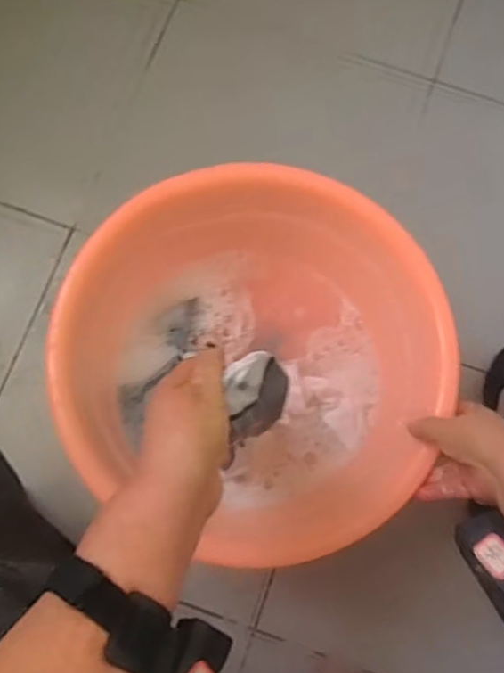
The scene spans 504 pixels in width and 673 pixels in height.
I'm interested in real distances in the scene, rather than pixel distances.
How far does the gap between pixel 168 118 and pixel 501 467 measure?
2.298 feet

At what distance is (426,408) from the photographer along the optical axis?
60.2 centimetres

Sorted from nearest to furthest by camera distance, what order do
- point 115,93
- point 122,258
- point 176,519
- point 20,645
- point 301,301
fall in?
1. point 20,645
2. point 176,519
3. point 122,258
4. point 301,301
5. point 115,93

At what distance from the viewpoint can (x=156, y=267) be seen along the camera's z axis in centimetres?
66.4

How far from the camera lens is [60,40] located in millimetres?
911

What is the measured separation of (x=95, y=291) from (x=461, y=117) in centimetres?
61.8

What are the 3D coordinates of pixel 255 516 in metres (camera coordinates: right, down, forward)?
(0.003, 0.175, 0.612)

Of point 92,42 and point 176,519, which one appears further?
point 92,42

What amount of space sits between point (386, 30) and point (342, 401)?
2.050ft

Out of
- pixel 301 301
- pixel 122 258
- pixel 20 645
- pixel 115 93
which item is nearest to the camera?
pixel 20 645

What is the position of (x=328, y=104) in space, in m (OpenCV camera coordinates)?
(0.113, -0.345, 0.974)

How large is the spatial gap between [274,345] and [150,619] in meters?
0.42

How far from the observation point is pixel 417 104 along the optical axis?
3.137 feet

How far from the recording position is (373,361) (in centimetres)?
69.6

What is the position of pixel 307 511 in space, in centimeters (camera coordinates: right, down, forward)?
(5.2, 16.4, 59.1)

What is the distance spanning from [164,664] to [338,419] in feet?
1.28

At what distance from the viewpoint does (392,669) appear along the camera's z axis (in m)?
0.73

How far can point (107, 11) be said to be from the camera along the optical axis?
939 mm

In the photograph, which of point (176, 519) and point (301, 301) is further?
point (301, 301)

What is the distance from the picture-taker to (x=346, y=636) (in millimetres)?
753

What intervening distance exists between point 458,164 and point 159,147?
16.81 inches

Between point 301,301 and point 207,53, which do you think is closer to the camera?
point 301,301

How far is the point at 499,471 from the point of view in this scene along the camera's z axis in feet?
1.50
